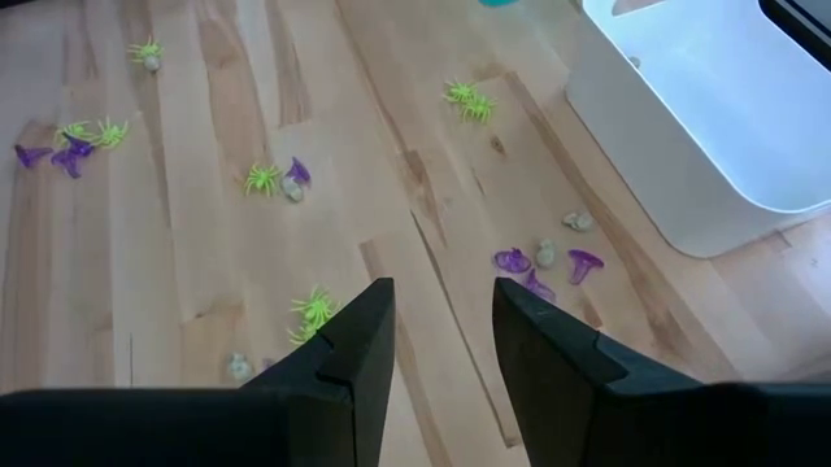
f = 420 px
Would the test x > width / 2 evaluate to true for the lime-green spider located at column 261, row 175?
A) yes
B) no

B

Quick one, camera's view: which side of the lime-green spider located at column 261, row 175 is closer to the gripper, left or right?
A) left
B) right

B

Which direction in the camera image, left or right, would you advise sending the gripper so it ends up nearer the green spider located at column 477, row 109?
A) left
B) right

B

